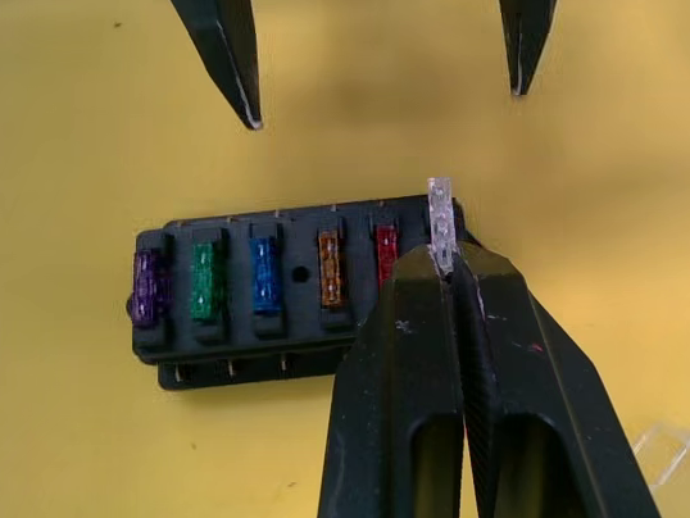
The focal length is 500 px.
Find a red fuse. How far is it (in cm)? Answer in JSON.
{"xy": [331, 282], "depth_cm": 13.7}
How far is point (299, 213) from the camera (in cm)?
14.9
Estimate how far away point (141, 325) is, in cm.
12.8
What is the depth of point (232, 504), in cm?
13.7
